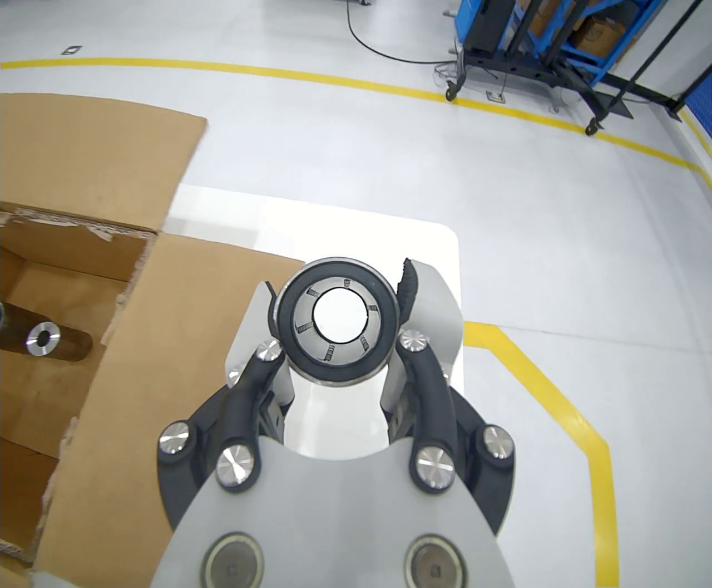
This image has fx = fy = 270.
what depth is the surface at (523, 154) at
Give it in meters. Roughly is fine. 1.45 m
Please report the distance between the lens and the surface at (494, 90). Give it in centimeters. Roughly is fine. 165 cm
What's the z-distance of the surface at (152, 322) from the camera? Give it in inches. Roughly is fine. 7 in
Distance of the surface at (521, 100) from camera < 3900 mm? yes
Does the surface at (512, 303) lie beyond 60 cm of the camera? yes
